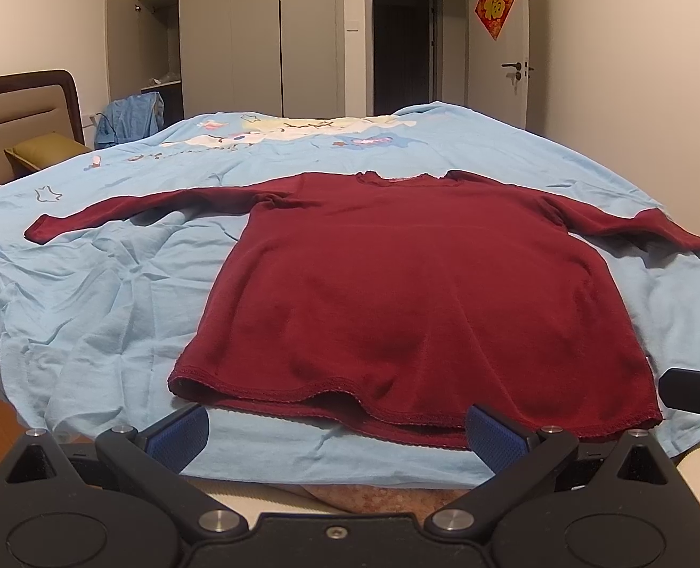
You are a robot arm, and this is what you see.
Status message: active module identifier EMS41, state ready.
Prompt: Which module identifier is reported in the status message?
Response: EMS41

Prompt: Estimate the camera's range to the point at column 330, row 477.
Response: 8.1 in

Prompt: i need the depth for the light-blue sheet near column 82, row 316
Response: 11.2 in

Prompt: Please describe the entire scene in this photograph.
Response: A dark red long-sleeved garment is spread out on a bed covered with a light-blue sheet bearing a printed design. Black gripper parts with blue pads occupy the lower edge of the view. In the background there are pale cabinet doors, a dark doorway, and a white door with a red and gold decoration.

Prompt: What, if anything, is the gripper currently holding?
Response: Nothing; its jaws are empty.

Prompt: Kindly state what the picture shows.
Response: The picture shows a bedroom in which a long-sleeved top is laid flat on a bed in front of a gripper.

